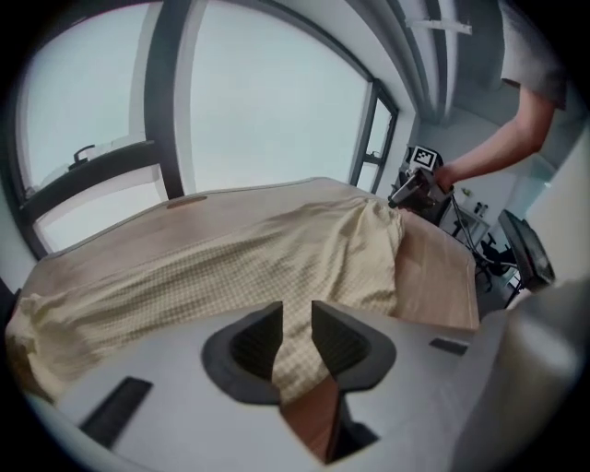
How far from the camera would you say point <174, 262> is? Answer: About 17.3 cm.
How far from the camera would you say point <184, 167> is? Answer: About 53.3 cm.
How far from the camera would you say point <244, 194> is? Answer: About 40.3 cm.
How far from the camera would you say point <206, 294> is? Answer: About 14.6 cm.
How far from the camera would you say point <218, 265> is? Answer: About 18.1 cm.
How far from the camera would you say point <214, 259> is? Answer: About 18.7 cm.
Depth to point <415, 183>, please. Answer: About 29.4 cm.
